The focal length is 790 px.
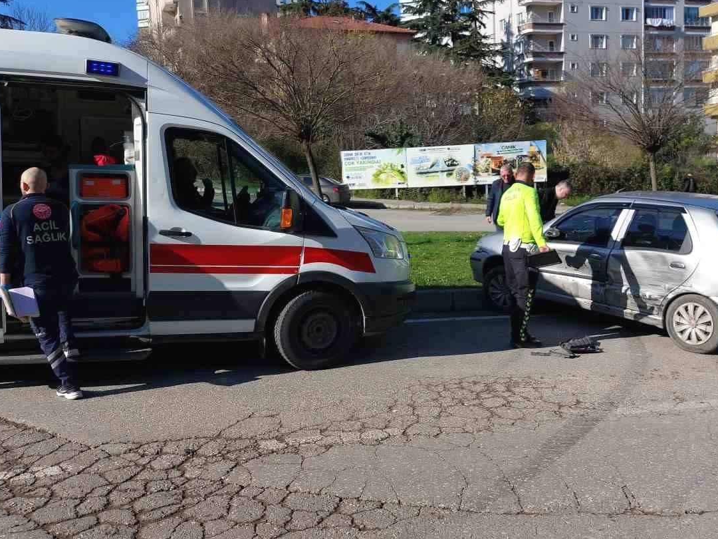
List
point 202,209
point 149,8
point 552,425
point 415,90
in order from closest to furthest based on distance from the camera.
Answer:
point 552,425 → point 202,209 → point 415,90 → point 149,8

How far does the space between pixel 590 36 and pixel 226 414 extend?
71963 millimetres

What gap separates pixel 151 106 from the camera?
657 centimetres

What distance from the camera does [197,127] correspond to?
6679 millimetres

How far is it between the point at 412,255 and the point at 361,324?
22.9ft

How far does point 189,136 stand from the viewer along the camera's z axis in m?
6.67

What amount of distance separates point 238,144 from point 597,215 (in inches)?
164

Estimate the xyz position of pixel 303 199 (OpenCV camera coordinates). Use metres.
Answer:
(-0.48, -0.61, 6.85)

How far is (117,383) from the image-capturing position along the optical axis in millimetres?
6635

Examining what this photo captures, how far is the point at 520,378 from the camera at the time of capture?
21.8 ft

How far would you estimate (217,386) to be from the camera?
21.4 feet

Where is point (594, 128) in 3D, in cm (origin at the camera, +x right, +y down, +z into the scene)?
(1116, -668, 3665)

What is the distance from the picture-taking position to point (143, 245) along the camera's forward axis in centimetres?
655

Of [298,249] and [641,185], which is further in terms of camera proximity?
[641,185]

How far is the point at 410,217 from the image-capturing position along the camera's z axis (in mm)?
26214

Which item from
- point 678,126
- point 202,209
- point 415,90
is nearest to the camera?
point 202,209

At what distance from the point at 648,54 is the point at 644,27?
1603 inches

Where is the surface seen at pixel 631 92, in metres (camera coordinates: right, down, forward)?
(9.80, -6.36, 27.69)

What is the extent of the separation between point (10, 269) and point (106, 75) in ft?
5.64

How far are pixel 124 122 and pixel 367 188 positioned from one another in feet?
78.0

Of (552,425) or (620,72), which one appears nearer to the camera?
(552,425)

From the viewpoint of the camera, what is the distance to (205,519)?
4080mm
